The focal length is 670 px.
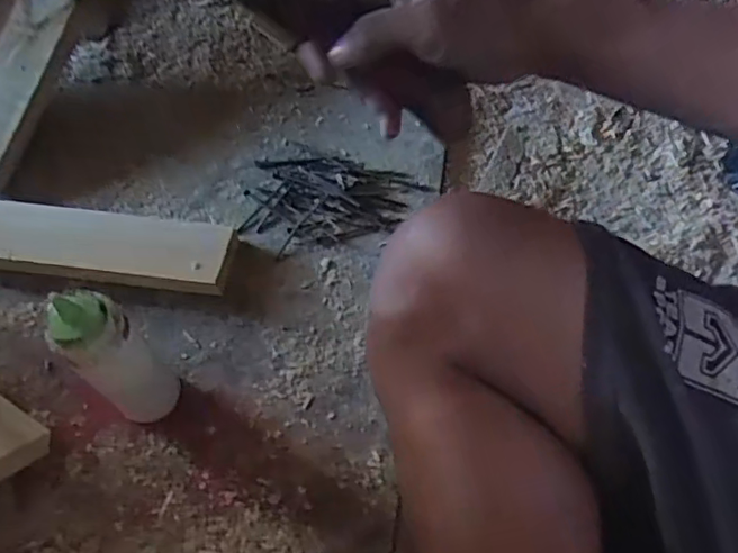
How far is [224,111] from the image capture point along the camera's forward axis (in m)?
0.81

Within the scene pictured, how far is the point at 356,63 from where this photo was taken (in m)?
0.37

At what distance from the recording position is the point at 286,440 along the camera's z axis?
576mm

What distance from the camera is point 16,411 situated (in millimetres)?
578

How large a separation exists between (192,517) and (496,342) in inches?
12.36

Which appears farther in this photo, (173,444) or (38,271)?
(38,271)

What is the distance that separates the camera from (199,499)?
0.56m

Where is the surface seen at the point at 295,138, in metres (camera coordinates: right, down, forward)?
(-0.081, -0.152, 0.738)

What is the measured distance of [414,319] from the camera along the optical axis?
0.39 metres

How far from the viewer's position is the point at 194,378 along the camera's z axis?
2.007 feet

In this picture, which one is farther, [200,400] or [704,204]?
[704,204]

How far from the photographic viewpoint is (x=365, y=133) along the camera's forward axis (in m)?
0.73

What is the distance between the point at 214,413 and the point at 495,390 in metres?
0.30

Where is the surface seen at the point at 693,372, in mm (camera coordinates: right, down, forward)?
(189, 56, 388)

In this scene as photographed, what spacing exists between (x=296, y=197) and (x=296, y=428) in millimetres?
246

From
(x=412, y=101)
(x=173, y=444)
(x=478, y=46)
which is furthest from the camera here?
(x=173, y=444)

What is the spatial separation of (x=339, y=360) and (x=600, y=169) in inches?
13.96

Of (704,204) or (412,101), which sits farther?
(704,204)

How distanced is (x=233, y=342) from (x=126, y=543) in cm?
19.0

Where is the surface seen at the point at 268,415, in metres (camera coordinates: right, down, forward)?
(-0.089, 0.123, 0.588)

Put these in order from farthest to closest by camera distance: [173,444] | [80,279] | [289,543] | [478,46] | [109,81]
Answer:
[109,81] → [80,279] → [173,444] → [289,543] → [478,46]

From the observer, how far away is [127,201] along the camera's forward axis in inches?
28.15
